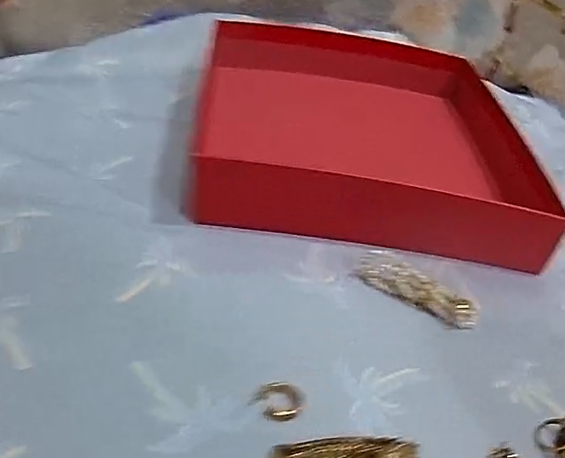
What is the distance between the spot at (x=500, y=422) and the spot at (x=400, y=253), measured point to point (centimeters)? 13 cm
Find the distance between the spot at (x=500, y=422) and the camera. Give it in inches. 9 in
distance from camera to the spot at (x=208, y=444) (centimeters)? 19 cm
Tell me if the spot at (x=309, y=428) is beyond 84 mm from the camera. yes
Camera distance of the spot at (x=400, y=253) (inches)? 13 in
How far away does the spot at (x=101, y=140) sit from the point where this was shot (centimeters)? 39 cm
